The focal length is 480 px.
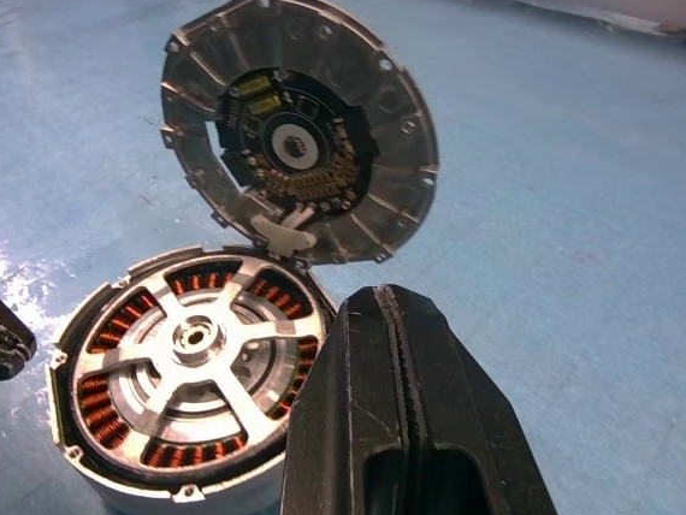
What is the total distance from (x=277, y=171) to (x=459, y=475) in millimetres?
124

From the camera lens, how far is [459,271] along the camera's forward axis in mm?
258

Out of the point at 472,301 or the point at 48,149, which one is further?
the point at 48,149

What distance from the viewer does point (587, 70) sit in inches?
17.26

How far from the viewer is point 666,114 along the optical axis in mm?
386

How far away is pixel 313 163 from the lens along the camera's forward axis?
156 millimetres

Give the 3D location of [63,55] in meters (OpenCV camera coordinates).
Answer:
(-0.252, -0.182, 0.410)

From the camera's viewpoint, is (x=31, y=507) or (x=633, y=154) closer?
(x=31, y=507)

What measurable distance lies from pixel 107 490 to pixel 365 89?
0.133 metres

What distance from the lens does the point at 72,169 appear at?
0.295 meters

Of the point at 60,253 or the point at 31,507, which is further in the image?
the point at 60,253

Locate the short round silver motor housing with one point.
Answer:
(176,406)

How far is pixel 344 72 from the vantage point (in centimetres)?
13.0

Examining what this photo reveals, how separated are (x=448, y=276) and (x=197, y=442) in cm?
15.9

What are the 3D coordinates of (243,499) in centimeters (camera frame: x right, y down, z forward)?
(-2.9, 7.1, 13.9)

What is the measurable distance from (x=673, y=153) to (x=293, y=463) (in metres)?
0.391

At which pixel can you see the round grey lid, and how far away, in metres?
(297,140), 0.152 metres

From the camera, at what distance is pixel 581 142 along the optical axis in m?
0.353

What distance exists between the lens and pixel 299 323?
164mm
